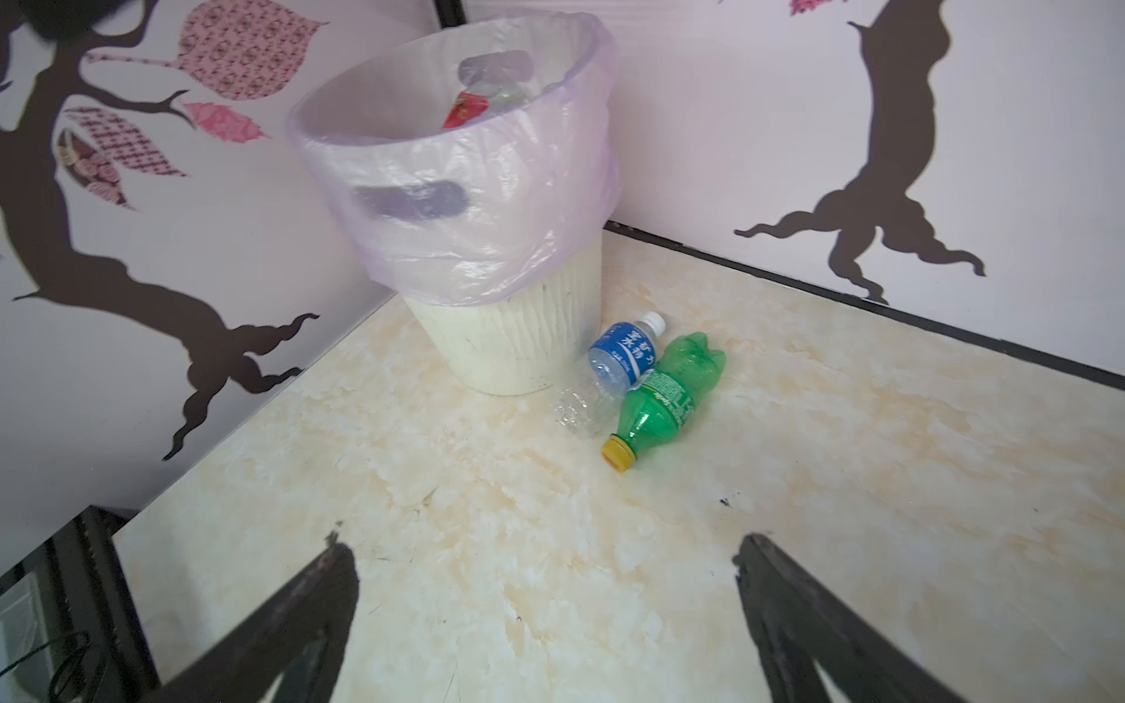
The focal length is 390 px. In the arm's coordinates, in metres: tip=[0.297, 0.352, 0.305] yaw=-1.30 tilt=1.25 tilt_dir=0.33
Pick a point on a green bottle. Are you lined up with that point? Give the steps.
Green bottle: pixel (663, 389)
Where the gripper would land if lowered vertically: (608, 688)
Gap right in the image ≈ 0.080 m
Gap up in the image ≈ 0.200 m
Image right, in the arm's axes = (cos(yaw), sin(yaw)) = (cos(-1.30), sin(-1.30)) = (0.267, -0.964)
Image up, in the arm's axes = (-sin(yaw), cos(yaw)) = (0.964, 0.267)
Move = gap right × image right + gap up × image up = 0.080 × (0.267, -0.964) + 0.200 × (0.964, 0.267) = (0.214, -0.024) m
New position = tip + move = (0.297, 0.352) + (0.214, -0.024) = (0.511, 0.328) m
Distance to move = √(0.214² + (-0.024)²) = 0.215 m
Lined up (within 0.02 m)? 0.215 ≥ 0.02, so no
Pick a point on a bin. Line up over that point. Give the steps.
Bin: pixel (506, 340)
Where the gripper would land if lowered vertically: (608, 688)
Gap right in the image ≈ -0.066 m
Gap up in the image ≈ 0.244 m
Image right, in the arm's axes = (cos(yaw), sin(yaw)) = (cos(-1.30), sin(-1.30)) = (0.267, -0.964)
Image up, in the arm's axes = (-sin(yaw), cos(yaw)) = (0.964, 0.267)
Move = gap right × image right + gap up × image up = -0.066 × (0.267, -0.964) + 0.244 × (0.964, 0.267) = (0.218, 0.129) m
New position = tip + move = (0.297, 0.352) + (0.218, 0.129) = (0.515, 0.481) m
Distance to move = √(0.218² + 0.129²) = 0.253 m
Already lined up (within 0.02 m)? 0.253 ≥ 0.02, so no
